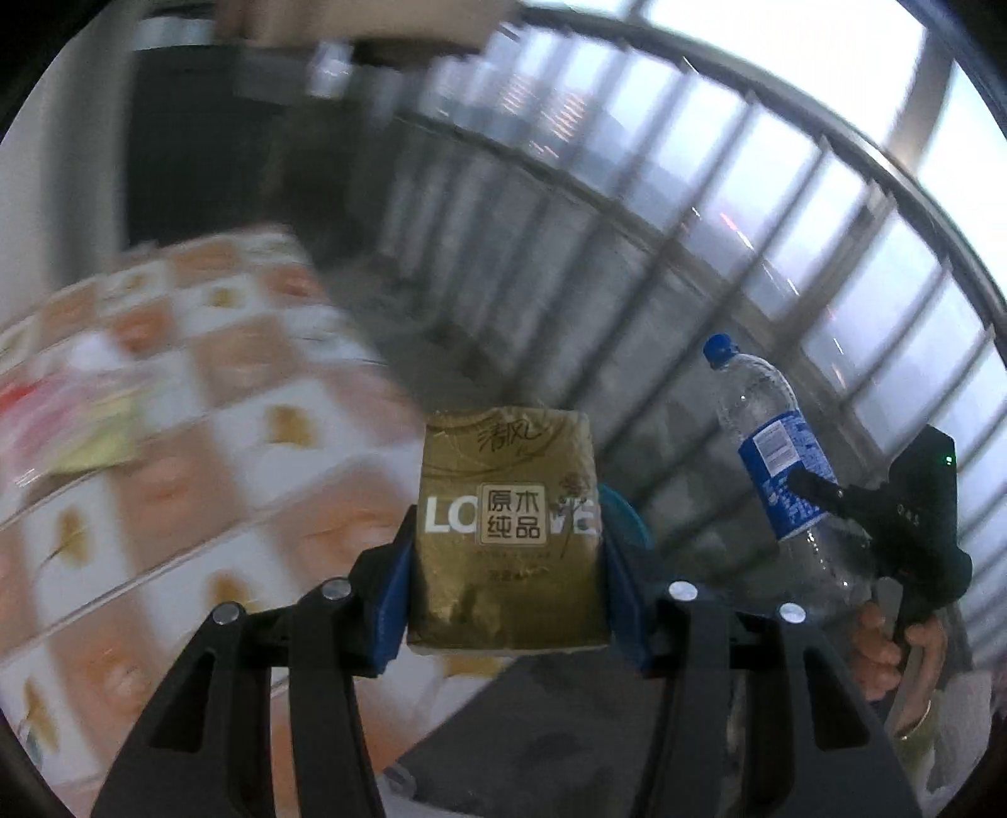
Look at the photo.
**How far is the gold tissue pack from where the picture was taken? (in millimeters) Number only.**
109

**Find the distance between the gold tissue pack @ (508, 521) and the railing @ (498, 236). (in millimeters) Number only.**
1006

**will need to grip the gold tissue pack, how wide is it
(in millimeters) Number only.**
53

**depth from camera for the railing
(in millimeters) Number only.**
965

